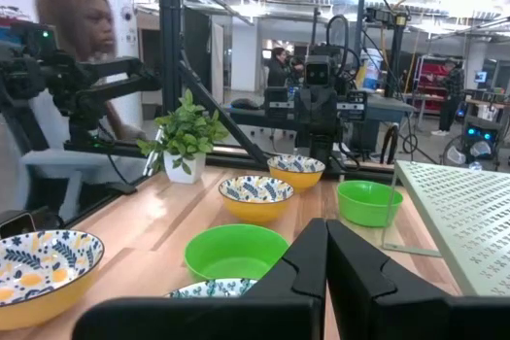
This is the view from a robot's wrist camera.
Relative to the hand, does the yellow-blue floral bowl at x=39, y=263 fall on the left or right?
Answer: Left.
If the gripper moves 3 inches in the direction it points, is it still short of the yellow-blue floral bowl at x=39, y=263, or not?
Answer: Yes.
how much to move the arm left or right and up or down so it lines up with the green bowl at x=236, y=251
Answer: 3.4 inches left, then 6.9 inches down.
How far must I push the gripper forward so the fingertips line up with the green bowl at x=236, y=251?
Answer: Roughly 10.0 inches.
